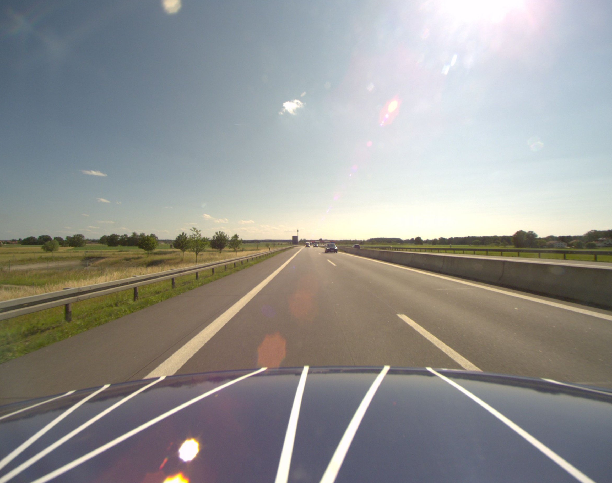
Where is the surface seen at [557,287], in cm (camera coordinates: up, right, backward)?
(-118, 648, -610)

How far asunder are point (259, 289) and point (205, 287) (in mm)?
2606

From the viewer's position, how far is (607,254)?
15.8 meters

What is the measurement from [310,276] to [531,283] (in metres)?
8.36

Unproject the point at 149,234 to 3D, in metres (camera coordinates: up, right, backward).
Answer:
(1.55, -35.94, -54.84)

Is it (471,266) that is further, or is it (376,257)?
(376,257)

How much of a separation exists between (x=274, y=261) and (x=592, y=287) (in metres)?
20.5

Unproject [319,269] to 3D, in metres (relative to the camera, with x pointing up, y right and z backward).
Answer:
(-1.80, 0.86, -15.28)

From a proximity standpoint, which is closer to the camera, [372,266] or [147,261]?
[372,266]

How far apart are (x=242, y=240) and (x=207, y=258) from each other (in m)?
9.99

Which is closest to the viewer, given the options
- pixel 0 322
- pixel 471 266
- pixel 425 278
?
pixel 0 322

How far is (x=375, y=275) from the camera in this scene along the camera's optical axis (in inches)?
465

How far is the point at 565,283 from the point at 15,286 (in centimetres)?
4259

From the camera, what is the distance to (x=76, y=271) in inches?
1156

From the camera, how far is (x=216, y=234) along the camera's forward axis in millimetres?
63493

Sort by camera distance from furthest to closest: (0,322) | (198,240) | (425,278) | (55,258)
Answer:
(55,258) → (198,240) → (425,278) → (0,322)

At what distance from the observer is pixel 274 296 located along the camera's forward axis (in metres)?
7.55

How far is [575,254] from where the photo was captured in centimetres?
1768

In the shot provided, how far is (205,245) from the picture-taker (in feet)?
104

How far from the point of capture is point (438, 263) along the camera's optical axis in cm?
1187

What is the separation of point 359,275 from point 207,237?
83.9 ft

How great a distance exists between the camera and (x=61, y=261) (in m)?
60.3

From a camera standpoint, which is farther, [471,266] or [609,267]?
[609,267]
